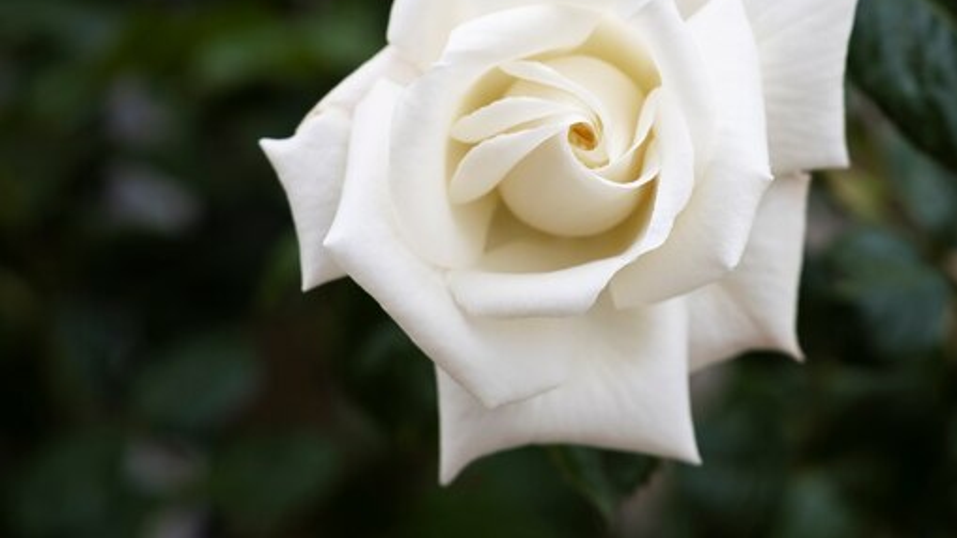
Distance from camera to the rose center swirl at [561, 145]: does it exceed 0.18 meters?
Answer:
Yes
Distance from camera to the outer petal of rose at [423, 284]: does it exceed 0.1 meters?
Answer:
Yes
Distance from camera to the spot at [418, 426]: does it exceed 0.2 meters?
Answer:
Yes
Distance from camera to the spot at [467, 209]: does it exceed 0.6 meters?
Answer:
No
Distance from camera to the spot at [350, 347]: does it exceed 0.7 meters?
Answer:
No
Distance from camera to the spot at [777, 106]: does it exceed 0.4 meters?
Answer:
No
